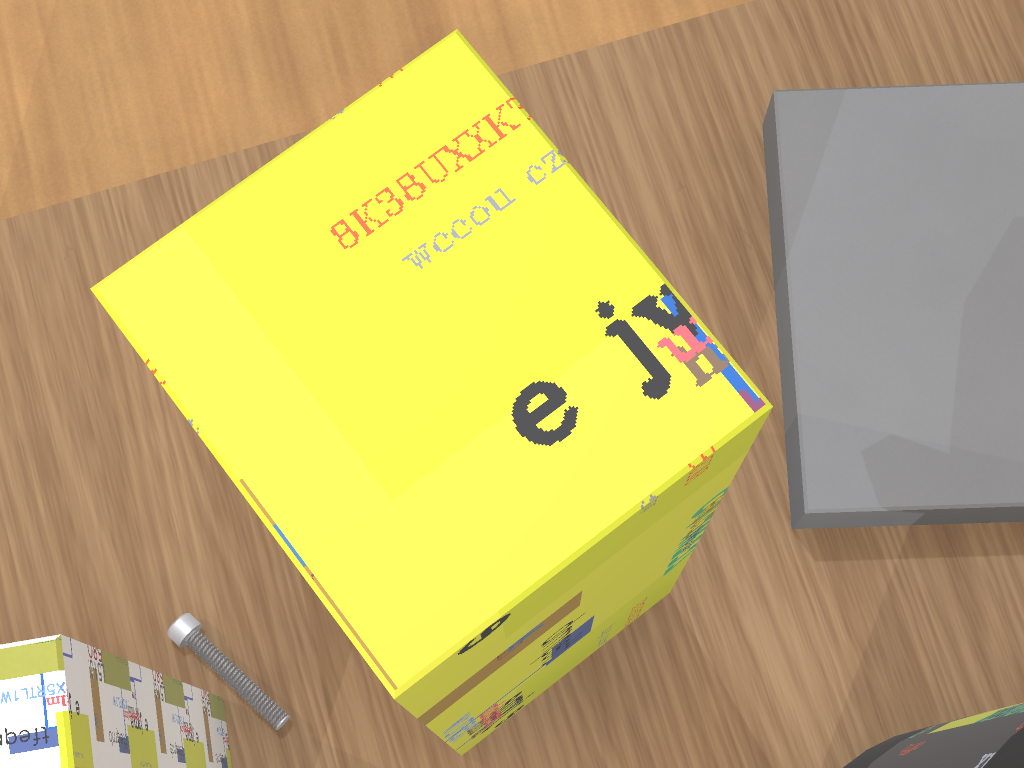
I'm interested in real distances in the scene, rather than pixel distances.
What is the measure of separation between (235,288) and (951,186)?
0.799 feet

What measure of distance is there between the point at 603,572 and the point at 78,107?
10.15 inches

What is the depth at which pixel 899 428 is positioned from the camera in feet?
1.358

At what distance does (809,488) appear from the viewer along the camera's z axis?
410 mm

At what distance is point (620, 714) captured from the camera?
422 millimetres

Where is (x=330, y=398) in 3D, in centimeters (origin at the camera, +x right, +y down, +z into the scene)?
(-2.5, 0.2, 23.7)

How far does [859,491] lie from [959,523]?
3.8 centimetres

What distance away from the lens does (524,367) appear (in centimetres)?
23.8

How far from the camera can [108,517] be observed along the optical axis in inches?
17.18

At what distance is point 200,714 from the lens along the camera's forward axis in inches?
15.36

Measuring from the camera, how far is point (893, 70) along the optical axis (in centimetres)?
46.4

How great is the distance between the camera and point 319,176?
246 millimetres

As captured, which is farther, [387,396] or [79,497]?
[79,497]

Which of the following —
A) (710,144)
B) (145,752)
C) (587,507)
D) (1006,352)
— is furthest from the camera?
(710,144)

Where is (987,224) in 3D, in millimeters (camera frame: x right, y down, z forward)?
(120, -40, 427)

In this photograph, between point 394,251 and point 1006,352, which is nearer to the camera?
point 394,251

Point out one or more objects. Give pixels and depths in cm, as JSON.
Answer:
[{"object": "box", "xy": [446, 388], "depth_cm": 23.8}]

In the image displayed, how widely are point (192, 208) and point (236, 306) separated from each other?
224 millimetres
